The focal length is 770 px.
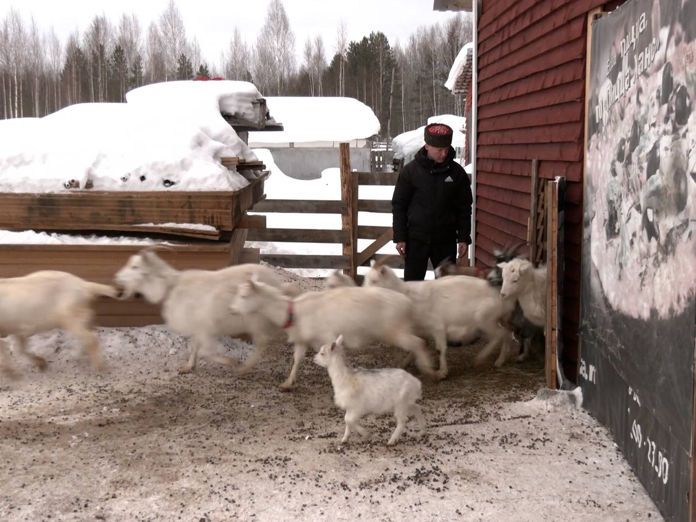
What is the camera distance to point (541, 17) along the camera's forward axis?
7.81m

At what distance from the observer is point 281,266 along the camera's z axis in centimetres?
1222

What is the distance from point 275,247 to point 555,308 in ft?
28.9

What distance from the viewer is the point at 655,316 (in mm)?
4086

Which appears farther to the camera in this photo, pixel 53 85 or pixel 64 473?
pixel 53 85

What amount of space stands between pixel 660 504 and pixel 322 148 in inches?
1346

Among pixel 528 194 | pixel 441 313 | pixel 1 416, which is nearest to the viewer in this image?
pixel 1 416

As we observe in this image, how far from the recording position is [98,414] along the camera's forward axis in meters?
5.76

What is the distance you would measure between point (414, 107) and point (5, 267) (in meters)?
51.6

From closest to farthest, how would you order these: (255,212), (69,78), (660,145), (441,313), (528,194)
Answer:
1. (660,145)
2. (441,313)
3. (528,194)
4. (255,212)
5. (69,78)

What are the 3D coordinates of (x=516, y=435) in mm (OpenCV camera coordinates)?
(1167, 1211, 5332)

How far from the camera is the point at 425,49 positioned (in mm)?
59466

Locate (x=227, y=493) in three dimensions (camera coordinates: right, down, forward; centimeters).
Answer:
(-69, 133, 440)

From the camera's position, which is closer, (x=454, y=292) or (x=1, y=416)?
(x=1, y=416)

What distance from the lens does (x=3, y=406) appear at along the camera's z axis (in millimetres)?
5893

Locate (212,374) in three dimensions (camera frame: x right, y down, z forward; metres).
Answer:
(-1.21, 1.01, 6.86)

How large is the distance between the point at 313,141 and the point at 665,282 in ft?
116

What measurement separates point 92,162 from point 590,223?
192 inches

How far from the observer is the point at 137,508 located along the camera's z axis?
420 centimetres

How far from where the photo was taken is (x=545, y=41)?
762 cm

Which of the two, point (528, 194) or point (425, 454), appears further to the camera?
point (528, 194)

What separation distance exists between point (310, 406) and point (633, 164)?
3010mm

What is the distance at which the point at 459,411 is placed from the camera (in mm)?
5864
